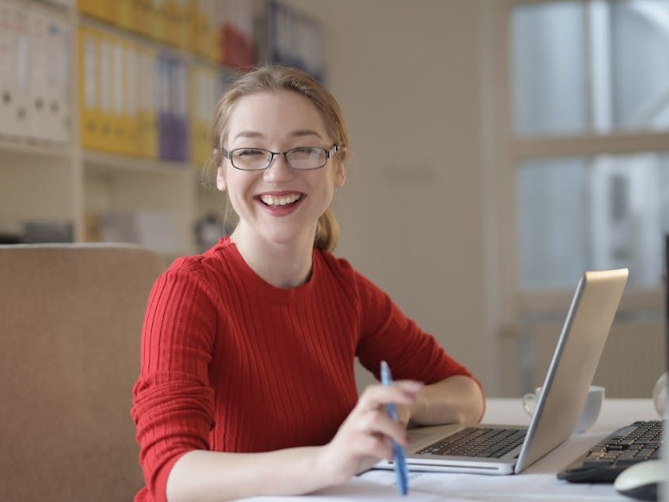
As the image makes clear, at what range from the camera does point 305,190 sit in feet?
4.84

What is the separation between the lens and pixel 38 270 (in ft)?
5.21

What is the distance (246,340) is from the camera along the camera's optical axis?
4.64 feet

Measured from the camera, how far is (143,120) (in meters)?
3.26

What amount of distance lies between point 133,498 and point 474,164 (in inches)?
125

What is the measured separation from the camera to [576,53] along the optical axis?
186 inches

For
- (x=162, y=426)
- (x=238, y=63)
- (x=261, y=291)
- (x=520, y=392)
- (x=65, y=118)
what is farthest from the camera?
(x=520, y=392)

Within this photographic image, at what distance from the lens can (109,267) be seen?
1.70m

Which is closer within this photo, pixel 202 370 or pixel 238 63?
pixel 202 370

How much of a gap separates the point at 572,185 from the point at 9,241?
2.89 m

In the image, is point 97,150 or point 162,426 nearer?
point 162,426

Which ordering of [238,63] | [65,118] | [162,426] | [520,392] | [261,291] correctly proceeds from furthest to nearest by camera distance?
[520,392], [238,63], [65,118], [261,291], [162,426]

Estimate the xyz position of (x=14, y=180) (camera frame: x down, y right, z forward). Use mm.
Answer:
(-209, -950, 2930)

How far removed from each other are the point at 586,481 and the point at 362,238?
11.9ft

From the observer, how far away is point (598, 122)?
15.5ft

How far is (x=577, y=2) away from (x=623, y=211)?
39.6 inches

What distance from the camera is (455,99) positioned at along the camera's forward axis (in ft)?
15.2

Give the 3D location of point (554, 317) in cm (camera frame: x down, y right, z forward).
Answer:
(32, 105, 477)

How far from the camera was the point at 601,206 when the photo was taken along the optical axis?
4734 mm

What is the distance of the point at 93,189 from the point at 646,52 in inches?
106

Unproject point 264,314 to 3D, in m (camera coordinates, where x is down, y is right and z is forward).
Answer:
(0.09, -0.10, 1.45)

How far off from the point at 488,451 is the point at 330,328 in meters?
0.38

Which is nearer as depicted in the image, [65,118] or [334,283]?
[334,283]
